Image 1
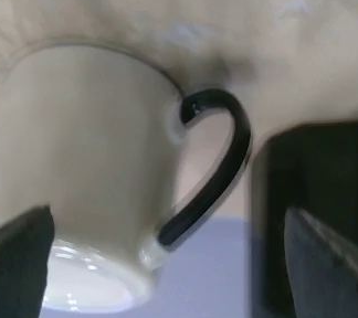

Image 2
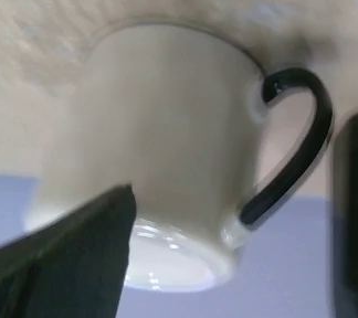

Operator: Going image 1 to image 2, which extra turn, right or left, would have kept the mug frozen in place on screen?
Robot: right
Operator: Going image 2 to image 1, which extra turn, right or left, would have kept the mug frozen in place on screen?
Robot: left
